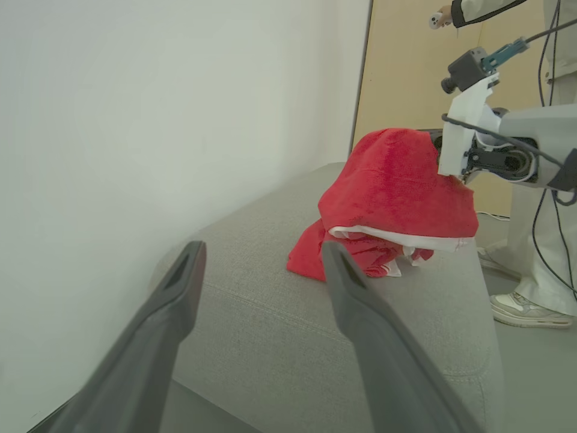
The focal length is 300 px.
Comparing the seat at 258,313 and the point at 362,61, the more distant object is the point at 362,61.
The point at 349,329 appears at a camera distance of 8.6 centimetres.
The actual distance between the point at 349,329 and the seat at 258,313 is close to 33.1 centimetres.
A string stretched from the point at 78,252 to the point at 114,43 would measure 34.2 centimetres.
Relative to the camera, the point at 78,252 sits at a depth of 46.2 centimetres.
Of the point at 114,43 and the point at 154,52, the shallower in depth is the point at 114,43.
The distance from the camera to the point at 270,283 comes out to 41.9 centimetres.
The depth of the point at 231,119 is 72.8 centimetres.
